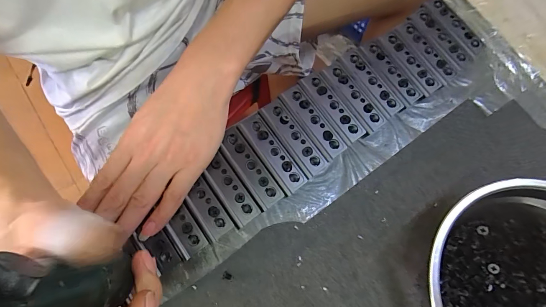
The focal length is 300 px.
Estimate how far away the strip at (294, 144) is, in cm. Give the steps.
Edge pixels: (268, 104), (320, 173)
True span ≈ 9.1 cm
Span in the image = √((320 − 268)² + (173 − 104)²) = 86 px
Depth = focal length × true span ÷ span in the image = 300 × 9.1 ÷ 86 = 31.7 cm
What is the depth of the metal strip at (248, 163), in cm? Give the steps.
Edge pixels: (226, 131), (277, 201)
True span ≈ 8.7 cm
Span in the image = √((277 − 226)² + (201 − 131)²) = 87 px
Depth = focal length × true span ÷ span in the image = 300 × 8.7 ÷ 87 = 30.0 cm
